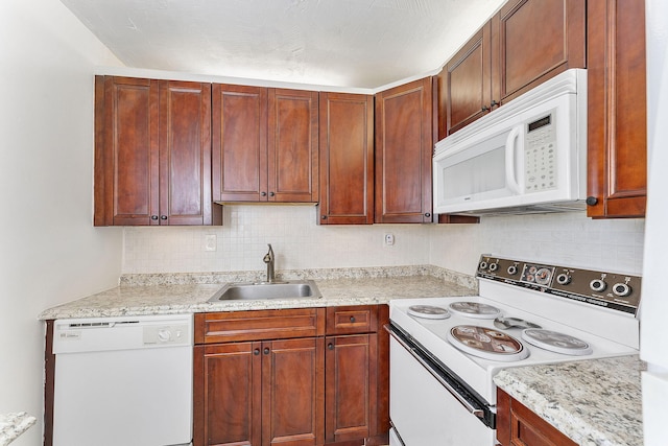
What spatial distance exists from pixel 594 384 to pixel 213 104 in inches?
87.2

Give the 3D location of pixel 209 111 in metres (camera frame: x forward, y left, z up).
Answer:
(1.91, 0.80, 0.72)

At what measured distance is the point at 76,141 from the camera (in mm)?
1675

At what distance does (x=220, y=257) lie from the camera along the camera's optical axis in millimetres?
2229

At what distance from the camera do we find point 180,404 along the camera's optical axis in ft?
5.10

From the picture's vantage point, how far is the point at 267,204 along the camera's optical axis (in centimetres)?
212

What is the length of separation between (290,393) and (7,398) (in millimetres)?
1252

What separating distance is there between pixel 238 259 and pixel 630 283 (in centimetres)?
215

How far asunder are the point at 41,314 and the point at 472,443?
1.98 metres

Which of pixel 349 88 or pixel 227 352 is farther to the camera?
pixel 349 88

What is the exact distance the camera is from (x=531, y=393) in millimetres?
802

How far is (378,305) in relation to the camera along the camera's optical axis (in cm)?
180

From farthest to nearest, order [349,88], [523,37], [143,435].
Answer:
[349,88] > [143,435] > [523,37]

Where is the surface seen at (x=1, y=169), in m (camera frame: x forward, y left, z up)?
(1.24, 1.38, 0.22)

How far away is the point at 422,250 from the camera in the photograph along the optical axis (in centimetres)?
252

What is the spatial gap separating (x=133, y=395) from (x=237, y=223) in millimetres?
1186

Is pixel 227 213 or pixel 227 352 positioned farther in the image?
pixel 227 213

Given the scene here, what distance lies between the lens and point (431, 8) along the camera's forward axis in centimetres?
161

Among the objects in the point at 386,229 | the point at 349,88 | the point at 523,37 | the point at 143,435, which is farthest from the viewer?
the point at 386,229

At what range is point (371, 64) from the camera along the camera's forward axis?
2.14 metres

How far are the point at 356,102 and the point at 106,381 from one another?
218cm

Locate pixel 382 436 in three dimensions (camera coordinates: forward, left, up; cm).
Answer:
(179, -29, -128)

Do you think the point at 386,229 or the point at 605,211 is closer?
the point at 605,211
